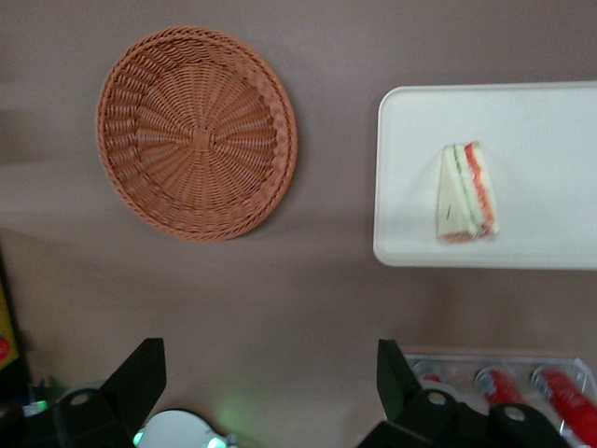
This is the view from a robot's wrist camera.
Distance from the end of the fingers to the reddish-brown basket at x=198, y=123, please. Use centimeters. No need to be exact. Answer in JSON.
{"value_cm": 45}
